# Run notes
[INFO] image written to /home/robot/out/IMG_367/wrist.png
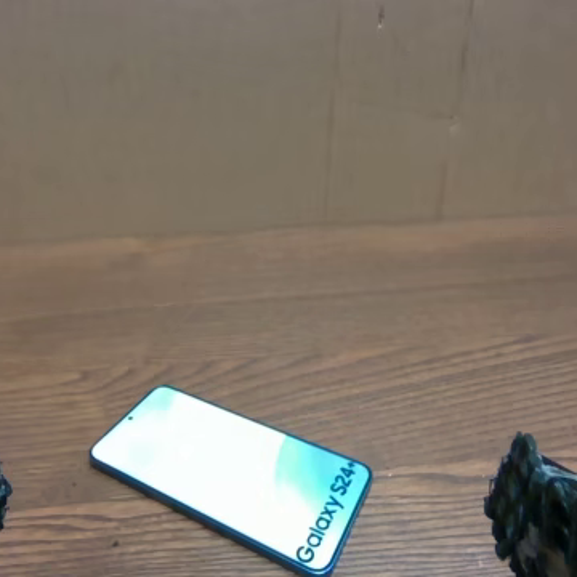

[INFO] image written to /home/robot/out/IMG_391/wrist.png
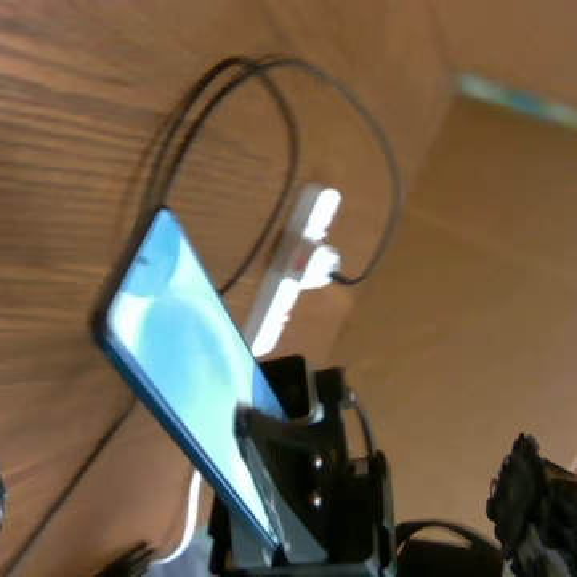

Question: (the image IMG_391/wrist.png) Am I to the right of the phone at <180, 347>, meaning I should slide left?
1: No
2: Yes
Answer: 2

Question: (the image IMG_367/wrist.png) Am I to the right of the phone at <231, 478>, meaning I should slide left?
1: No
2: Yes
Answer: 2

